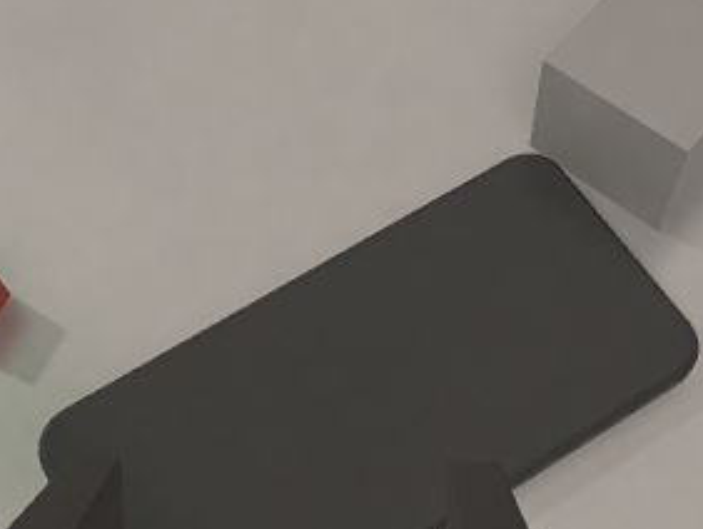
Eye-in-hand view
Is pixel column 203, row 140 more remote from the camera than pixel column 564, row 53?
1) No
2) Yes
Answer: 2) Yes
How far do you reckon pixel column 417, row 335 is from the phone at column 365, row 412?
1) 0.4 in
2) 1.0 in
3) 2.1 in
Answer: 2) 1.0 in
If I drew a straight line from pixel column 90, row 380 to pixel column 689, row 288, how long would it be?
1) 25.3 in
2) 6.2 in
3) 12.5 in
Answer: 2) 6.2 in
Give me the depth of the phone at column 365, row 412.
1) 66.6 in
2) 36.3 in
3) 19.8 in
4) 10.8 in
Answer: 4) 10.8 in
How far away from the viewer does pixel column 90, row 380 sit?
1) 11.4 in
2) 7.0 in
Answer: 1) 11.4 in
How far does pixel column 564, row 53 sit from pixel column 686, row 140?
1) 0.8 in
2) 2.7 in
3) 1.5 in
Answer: 3) 1.5 in
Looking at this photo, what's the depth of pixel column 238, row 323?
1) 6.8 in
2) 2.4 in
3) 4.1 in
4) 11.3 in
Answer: 4) 11.3 in
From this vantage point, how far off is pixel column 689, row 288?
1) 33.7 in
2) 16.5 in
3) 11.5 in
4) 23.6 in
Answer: 3) 11.5 in
